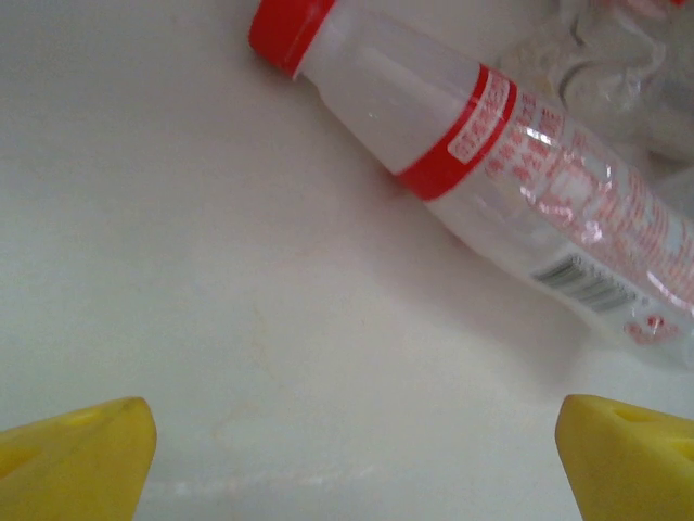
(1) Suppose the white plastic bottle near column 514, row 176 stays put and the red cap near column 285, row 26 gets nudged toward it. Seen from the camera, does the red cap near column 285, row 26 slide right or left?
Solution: right
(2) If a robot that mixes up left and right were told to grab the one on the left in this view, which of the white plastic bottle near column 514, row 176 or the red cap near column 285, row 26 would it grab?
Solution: the white plastic bottle
